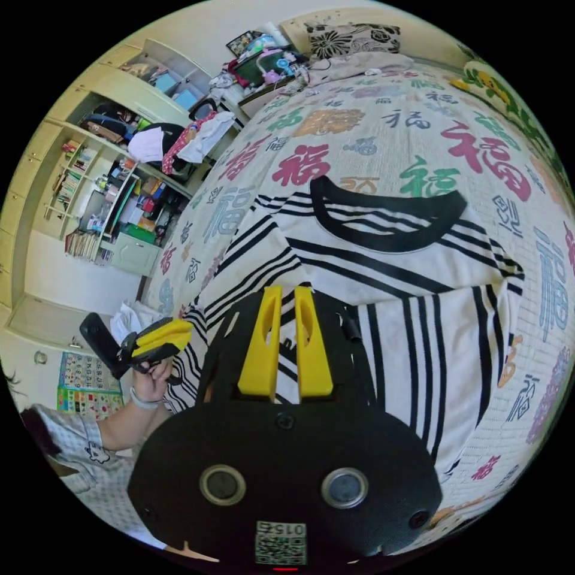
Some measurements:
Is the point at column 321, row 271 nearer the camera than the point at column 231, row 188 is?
yes
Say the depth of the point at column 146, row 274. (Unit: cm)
140.7 cm
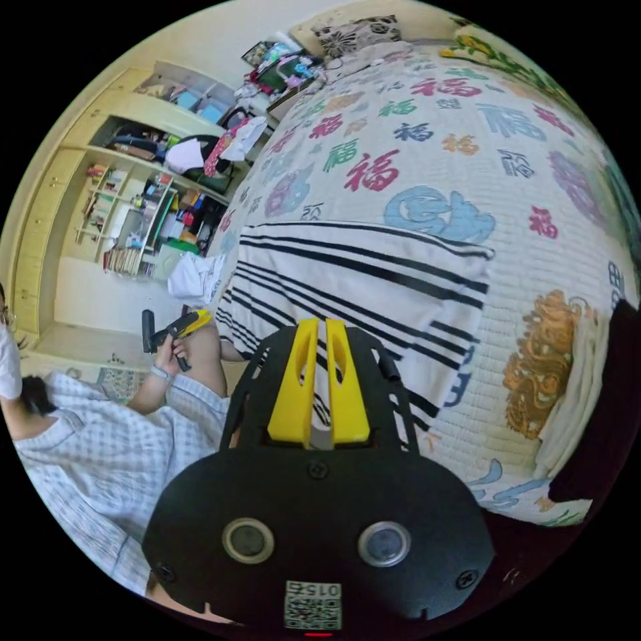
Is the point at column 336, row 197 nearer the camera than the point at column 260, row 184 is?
yes
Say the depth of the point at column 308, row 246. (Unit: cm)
28.1 cm
